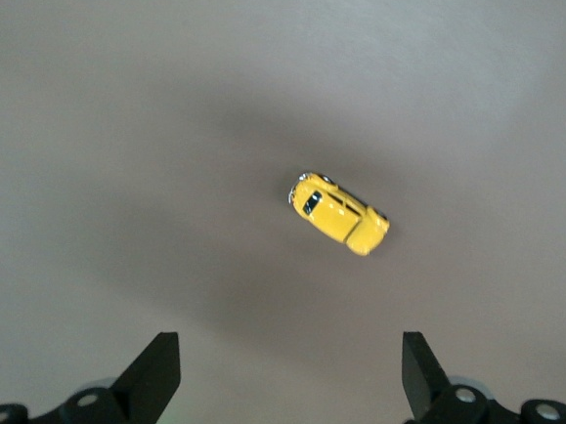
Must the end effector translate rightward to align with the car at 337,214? Yes
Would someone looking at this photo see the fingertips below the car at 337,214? Yes
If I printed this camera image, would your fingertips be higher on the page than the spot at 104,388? Yes
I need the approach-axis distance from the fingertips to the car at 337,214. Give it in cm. 21 cm
